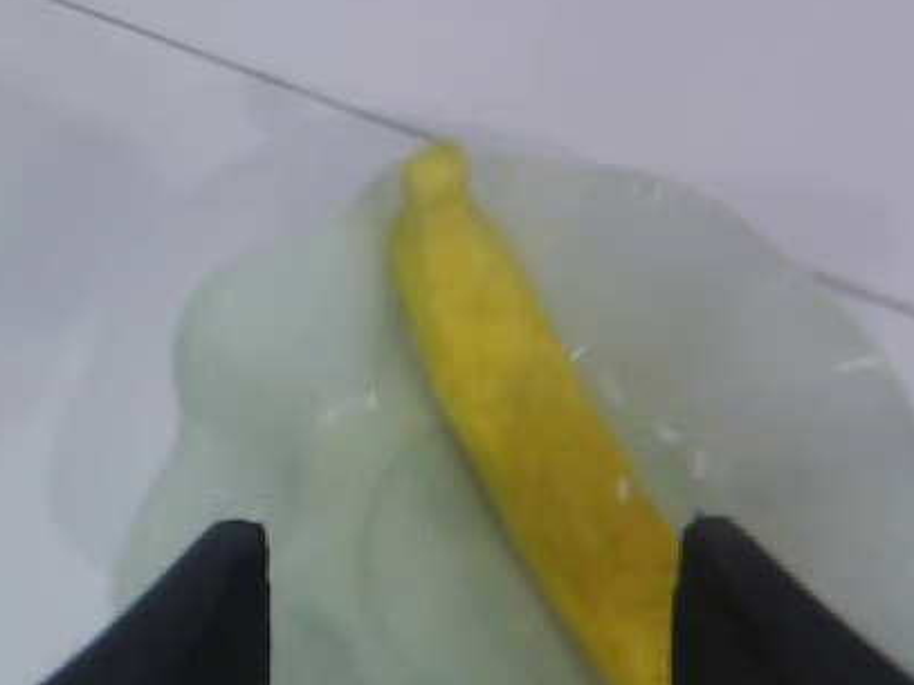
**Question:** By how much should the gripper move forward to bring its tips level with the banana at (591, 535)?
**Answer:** Approximately 5.9 in

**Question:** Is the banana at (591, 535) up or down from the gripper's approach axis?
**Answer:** Down

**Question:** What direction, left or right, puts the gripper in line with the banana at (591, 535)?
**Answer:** Right

